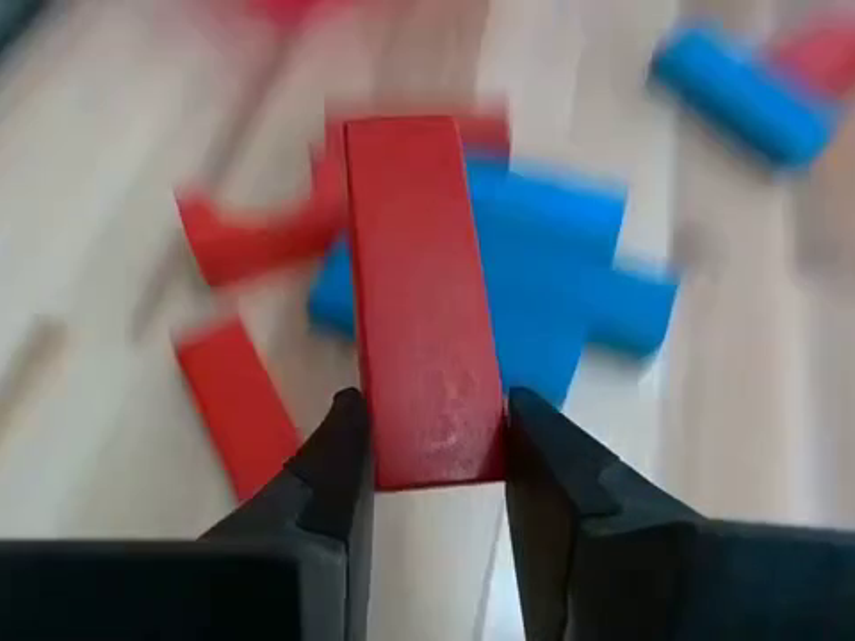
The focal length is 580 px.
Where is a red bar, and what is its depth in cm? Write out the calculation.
Position in the image: (430, 367)
Opposite edges: (358, 307), (486, 294)
Span in the image = sqrt((486 - 358)^2 + (307 - 294)^2) = 129 px
Physical span ≈ 2.4 cm
Distance from the camera = focal length * physical span / span in the image = 580 * 2.4 / 129 = 10.8 cm
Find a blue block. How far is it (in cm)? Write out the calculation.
Position in the image: (773, 116)
Opposite edges: (666, 42), (824, 149)
Span in the image = sqrt((824 - 666)^2 + (149 - 42)^2) = 191 px
Physical span ≈ 7.8 cm
Distance from the camera = focal length * physical span / span in the image = 580 * 7.8 / 191 = 23.7 cm
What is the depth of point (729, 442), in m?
0.182
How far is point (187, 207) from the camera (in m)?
0.201
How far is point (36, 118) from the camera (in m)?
0.270
